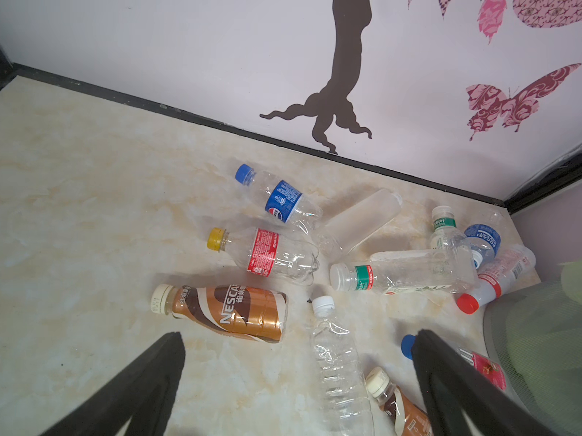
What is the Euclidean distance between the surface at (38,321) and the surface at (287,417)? 12 inches
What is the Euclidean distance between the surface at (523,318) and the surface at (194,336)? 20 inches
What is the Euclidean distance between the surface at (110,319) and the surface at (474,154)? 30 inches
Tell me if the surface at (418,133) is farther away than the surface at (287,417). yes
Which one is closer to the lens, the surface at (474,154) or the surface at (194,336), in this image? the surface at (194,336)
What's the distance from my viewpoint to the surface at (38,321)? 11 inches
